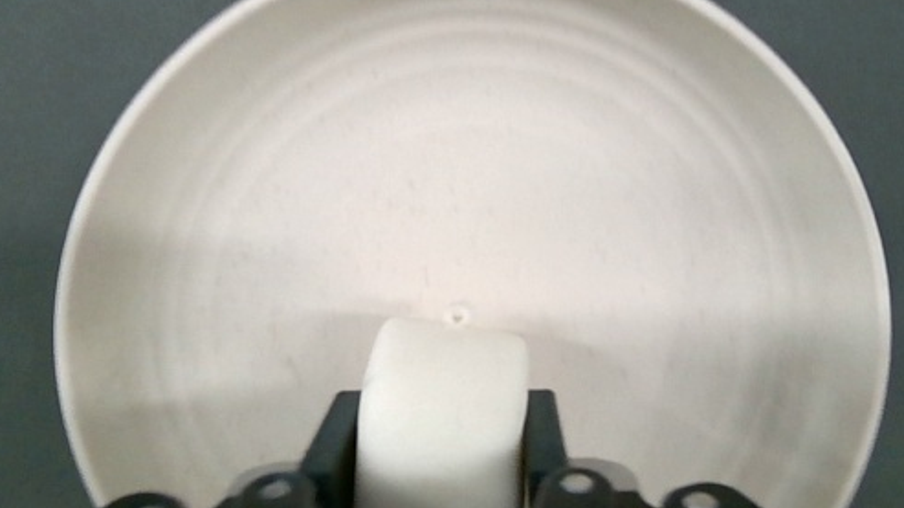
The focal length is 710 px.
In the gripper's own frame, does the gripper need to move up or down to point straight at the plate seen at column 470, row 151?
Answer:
up
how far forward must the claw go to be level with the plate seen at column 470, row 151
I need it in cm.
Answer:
2.7 cm
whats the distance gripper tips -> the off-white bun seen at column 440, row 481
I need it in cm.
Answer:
3.4 cm
